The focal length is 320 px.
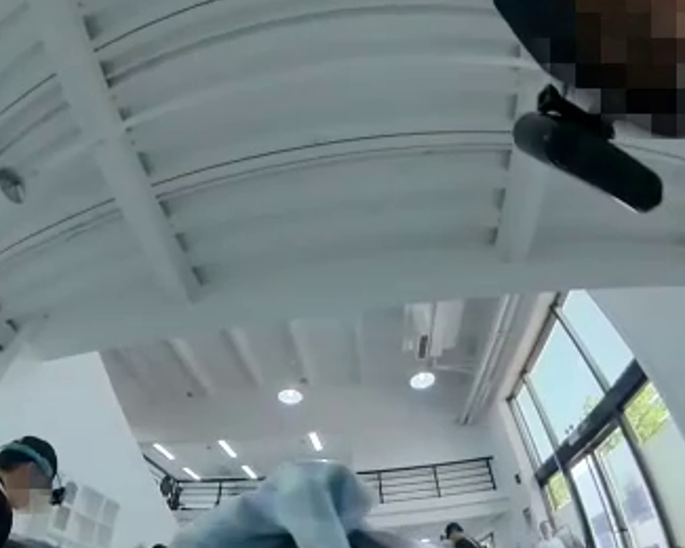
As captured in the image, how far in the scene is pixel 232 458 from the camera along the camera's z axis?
5.835 metres

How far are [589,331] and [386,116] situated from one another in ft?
13.598

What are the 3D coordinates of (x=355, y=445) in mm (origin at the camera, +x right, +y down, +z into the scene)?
(302, 3615, 6071)

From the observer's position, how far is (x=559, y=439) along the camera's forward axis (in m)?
4.143

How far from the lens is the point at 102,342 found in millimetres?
1837

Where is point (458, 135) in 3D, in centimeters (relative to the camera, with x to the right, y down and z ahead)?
(56.0, -70.0, 156.8)

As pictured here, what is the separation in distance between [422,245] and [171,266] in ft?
4.698

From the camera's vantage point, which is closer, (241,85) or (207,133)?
(241,85)

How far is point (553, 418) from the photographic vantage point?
4.412 m

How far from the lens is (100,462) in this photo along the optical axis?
2.721m

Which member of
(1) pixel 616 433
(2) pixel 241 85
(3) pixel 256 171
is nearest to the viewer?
(2) pixel 241 85

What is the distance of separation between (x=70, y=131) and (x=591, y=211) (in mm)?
2916

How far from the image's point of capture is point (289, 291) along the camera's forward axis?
5.878ft

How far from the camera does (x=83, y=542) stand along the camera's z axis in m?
1.952

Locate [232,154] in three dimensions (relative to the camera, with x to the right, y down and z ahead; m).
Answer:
(-0.524, -0.606, 1.564)

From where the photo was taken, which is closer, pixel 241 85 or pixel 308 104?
pixel 241 85

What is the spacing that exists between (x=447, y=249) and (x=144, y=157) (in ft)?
5.663

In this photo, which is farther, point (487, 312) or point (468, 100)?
point (487, 312)

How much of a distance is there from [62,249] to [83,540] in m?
3.099

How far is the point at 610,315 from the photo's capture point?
9.998 ft

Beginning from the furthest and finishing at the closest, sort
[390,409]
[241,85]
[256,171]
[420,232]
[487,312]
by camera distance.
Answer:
[390,409] → [487,312] → [420,232] → [256,171] → [241,85]

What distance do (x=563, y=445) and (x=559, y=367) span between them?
4.067 feet

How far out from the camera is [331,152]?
5.242ft
